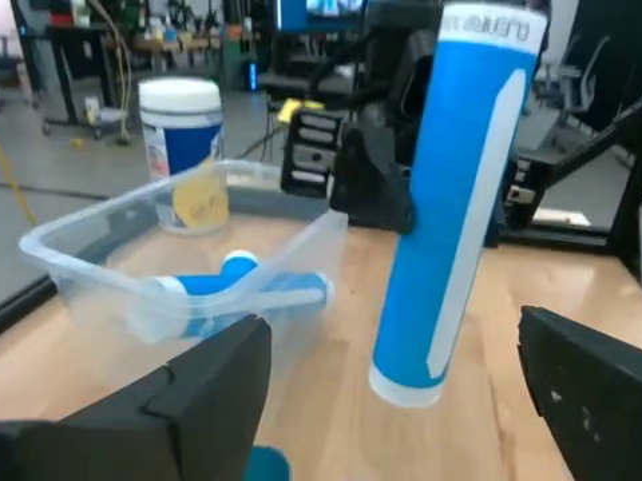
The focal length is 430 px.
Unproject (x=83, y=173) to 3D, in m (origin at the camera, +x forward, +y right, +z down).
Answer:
(3.266, -1.721, -0.490)

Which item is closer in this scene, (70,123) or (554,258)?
(554,258)

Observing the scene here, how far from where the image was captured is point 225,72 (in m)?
4.960

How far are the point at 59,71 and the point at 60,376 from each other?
4294 millimetres

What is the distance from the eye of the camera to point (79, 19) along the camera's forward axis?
374.8 cm

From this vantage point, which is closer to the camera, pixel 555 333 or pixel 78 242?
pixel 555 333

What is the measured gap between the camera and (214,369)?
0.074m

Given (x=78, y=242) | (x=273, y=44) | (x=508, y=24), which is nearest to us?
(x=508, y=24)

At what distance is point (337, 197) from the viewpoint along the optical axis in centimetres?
27.5

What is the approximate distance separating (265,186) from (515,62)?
1.176 feet

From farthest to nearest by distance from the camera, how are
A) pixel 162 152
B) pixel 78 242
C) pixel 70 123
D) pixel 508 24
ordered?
pixel 70 123 → pixel 162 152 → pixel 78 242 → pixel 508 24

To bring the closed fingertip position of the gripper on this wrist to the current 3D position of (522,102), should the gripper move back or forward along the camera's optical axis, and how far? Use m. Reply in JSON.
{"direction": "forward", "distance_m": 0.083}

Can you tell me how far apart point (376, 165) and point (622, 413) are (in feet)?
0.646

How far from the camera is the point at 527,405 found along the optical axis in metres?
0.375

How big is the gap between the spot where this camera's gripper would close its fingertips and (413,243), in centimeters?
12.7

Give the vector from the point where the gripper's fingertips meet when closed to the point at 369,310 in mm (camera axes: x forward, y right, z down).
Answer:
(394, 40, 62)

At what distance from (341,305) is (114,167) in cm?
331.7

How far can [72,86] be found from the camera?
4.095 metres

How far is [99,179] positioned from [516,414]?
131.31 inches

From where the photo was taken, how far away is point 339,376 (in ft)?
1.344

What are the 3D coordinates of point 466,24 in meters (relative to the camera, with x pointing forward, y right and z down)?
(0.183, 0.063, -0.093)

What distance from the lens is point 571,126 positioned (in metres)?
4.195

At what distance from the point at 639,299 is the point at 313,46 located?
103.4 cm

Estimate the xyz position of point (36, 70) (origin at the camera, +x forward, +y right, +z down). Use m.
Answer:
(4.477, -2.807, -1.689)

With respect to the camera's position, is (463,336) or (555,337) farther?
(463,336)

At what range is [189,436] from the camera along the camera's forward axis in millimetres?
65

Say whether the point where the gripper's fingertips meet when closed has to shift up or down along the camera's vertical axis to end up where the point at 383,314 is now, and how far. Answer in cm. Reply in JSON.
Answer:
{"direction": "down", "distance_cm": 2.5}
